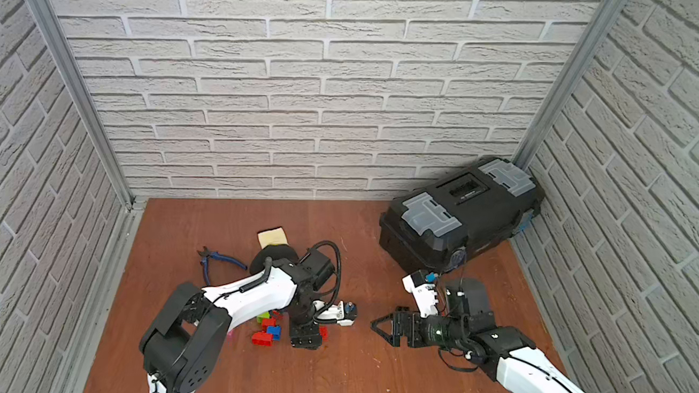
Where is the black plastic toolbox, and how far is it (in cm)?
(430, 229), 92.5 cm
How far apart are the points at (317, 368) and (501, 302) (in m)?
0.515
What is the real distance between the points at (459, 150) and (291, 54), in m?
0.565
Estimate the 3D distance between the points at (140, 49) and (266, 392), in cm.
83.8
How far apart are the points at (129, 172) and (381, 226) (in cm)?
77.3
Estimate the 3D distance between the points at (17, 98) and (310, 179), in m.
0.756
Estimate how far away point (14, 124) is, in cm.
75.4
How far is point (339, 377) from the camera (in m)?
0.884
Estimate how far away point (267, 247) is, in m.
1.095
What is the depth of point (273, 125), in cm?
107.1
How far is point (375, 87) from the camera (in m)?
0.985
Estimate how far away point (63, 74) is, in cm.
91.3
